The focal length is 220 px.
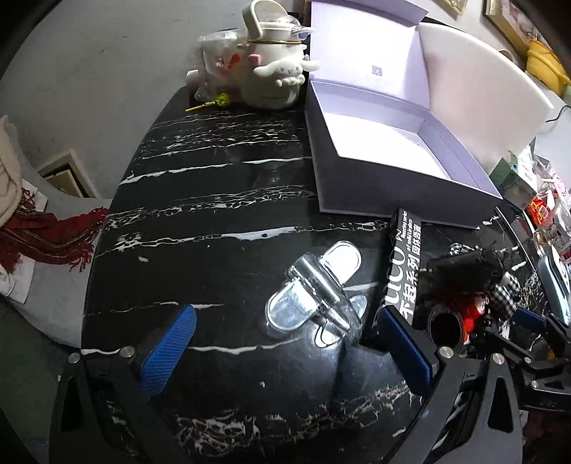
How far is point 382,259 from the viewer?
0.548 ft

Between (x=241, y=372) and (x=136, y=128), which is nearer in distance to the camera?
(x=241, y=372)

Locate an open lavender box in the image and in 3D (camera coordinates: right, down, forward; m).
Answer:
[385, 143], at (0.148, -0.143, 0.272)

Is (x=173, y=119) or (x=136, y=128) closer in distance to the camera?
(x=173, y=119)

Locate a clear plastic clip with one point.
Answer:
(318, 296)

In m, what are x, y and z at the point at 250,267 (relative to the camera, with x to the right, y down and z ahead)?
(-0.024, 0.019, 0.155)

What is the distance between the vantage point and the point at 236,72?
0.27m

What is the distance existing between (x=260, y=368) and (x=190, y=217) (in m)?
0.13

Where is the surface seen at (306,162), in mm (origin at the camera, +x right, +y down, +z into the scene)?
(24, -88, 230)

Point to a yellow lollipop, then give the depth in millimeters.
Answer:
(214, 102), 294 millimeters

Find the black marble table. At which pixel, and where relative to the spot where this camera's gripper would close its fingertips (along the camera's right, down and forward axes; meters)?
(214, 214), offset (-0.059, -0.058, 0.049)

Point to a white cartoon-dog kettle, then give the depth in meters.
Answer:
[275,71], 0.227 meters

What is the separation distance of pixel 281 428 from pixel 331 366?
0.170 feet

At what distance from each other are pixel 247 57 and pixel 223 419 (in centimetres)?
39.1

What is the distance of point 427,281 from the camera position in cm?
13.1

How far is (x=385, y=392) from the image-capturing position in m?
0.11

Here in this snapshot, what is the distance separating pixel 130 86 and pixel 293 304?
0.66m

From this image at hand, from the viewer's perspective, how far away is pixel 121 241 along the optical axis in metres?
0.16

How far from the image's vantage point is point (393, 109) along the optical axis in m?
0.29

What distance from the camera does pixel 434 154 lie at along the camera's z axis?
28.2cm

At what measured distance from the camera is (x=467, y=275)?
0.354 feet

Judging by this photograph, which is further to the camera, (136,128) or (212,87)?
(136,128)
